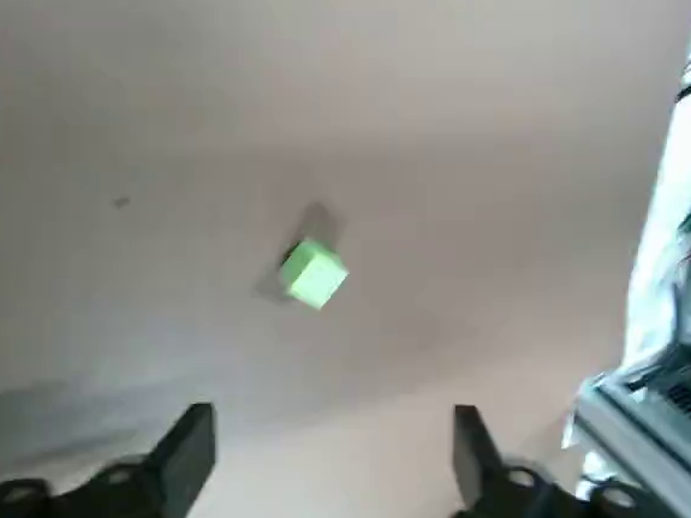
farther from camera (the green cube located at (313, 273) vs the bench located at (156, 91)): green cube
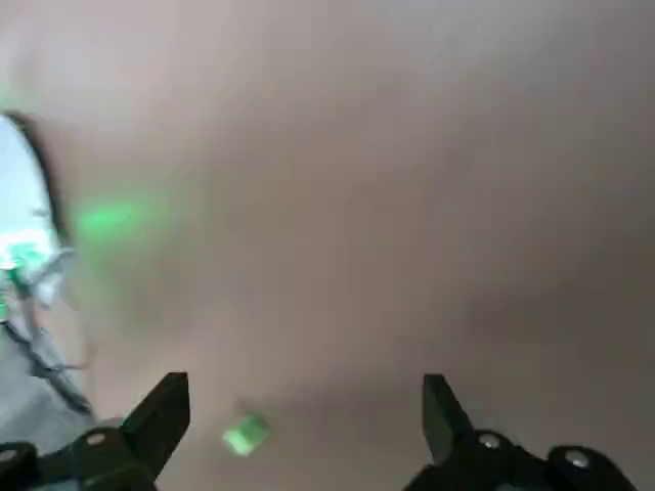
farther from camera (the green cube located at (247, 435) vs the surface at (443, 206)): green cube located at (247, 435)
